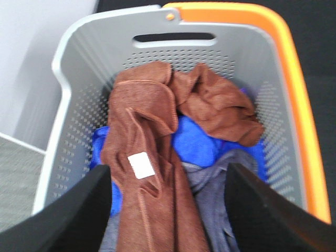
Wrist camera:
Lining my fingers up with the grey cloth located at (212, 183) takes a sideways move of 62 mm to the right.
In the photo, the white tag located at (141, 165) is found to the left of the gripper.
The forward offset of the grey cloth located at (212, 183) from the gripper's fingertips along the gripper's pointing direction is 181 mm.
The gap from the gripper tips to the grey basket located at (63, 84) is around 238 mm.
